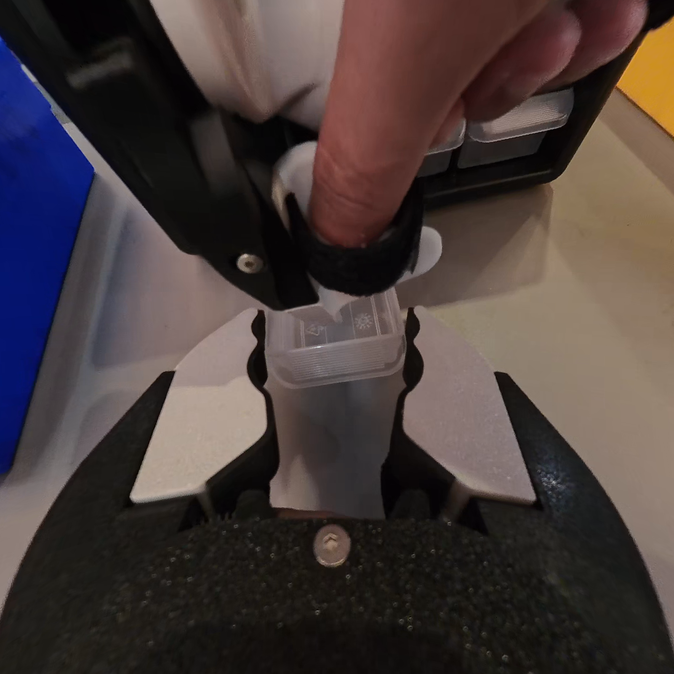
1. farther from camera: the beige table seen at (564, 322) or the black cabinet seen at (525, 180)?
That would be the black cabinet.
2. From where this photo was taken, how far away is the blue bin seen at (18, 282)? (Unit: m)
Approximately 0.192 meters.
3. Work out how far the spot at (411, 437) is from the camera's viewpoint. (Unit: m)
About 0.071 meters.
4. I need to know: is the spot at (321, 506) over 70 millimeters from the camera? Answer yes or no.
Yes
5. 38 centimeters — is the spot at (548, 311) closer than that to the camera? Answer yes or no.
Yes
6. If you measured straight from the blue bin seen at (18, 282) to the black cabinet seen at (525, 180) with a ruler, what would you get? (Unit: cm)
Close to 32.9 centimeters.
